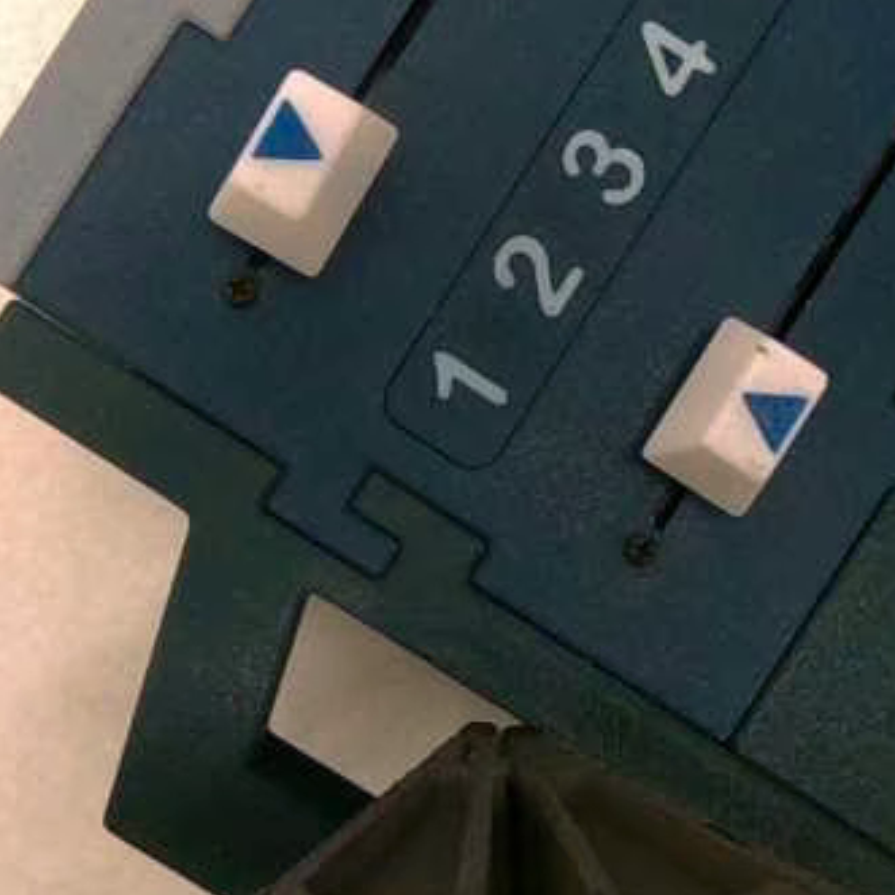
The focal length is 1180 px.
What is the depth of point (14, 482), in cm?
14.4
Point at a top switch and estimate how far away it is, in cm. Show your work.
Position in the image: (312, 160)
Opposite edges: (260, 248), (347, 98)
Apparent size = √((347 − 260)² + (248 − 98)²) = 173 px
Real size ≈ 1.8 cm
Depth = focal length × real size ÷ apparent size = 1180 × 1.8 ÷ 173 = 12.3 cm
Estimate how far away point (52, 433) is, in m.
0.143
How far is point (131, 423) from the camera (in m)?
0.140
